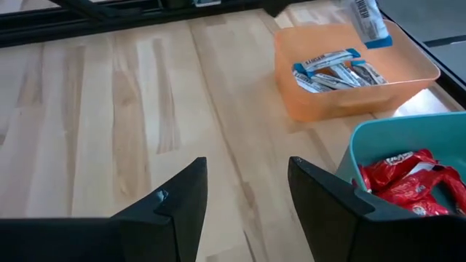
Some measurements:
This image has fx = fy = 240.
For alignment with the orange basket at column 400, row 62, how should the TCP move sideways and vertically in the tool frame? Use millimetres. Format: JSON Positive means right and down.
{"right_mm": 231, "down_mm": -28}
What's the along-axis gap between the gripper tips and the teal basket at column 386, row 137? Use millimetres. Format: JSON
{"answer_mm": 138}
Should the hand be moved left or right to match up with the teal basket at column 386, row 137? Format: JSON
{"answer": "right"}
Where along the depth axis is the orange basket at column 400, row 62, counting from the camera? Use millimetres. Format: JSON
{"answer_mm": 338}
